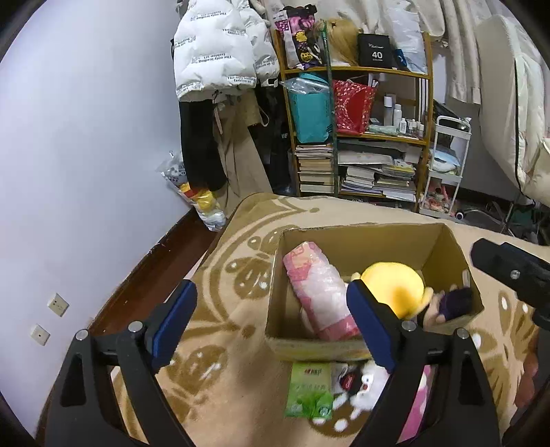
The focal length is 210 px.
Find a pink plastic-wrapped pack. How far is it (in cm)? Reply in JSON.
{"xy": [319, 287], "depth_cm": 22.5}
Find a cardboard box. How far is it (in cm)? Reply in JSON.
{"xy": [428, 247], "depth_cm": 25.6}
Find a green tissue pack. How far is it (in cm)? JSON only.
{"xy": [310, 390], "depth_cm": 18.3}
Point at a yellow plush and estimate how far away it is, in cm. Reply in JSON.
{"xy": [396, 286], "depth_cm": 21.4}
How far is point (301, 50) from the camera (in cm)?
67.5
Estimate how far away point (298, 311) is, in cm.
28.7
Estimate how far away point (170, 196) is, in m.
1.074
